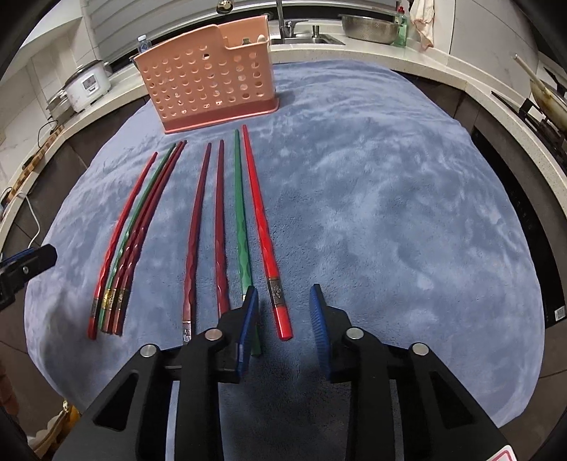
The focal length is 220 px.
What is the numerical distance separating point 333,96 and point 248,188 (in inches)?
8.50

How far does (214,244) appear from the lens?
162 mm

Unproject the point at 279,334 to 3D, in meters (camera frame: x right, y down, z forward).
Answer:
(-0.003, 0.057, 0.122)

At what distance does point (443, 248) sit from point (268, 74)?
27.3cm

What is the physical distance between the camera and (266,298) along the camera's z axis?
0.136 metres

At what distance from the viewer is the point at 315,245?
15.2cm

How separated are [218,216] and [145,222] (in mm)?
79

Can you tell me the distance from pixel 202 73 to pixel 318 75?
249mm

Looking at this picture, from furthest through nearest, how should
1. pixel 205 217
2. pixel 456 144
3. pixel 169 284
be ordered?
1. pixel 456 144
2. pixel 205 217
3. pixel 169 284

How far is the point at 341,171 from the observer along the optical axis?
0.616 feet

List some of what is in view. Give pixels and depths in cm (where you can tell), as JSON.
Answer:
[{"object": "pink perforated utensil basket", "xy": [209, 88], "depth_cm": 22.6}, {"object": "steel bowl", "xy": [370, 26]}]

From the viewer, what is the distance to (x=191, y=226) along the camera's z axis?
169 millimetres

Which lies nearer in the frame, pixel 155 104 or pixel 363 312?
pixel 363 312

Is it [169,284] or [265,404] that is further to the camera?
[169,284]

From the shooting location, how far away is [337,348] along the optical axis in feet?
0.237

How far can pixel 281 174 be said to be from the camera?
0.632 feet

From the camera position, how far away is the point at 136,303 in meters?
0.140

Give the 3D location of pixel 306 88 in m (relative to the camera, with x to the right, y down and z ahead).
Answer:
(0.036, -0.248, 0.301)
